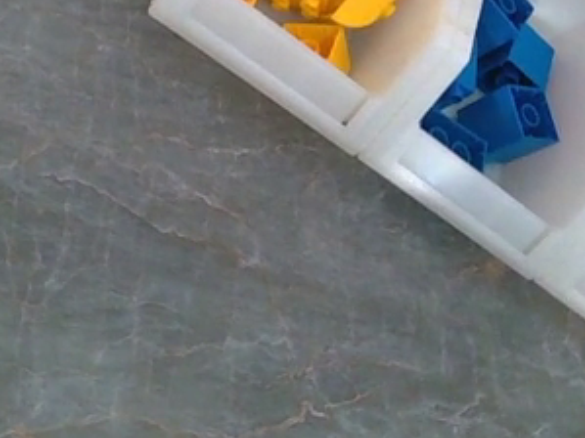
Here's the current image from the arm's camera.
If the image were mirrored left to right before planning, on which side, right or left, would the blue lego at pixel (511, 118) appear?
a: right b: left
b
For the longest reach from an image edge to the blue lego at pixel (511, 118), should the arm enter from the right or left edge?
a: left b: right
a
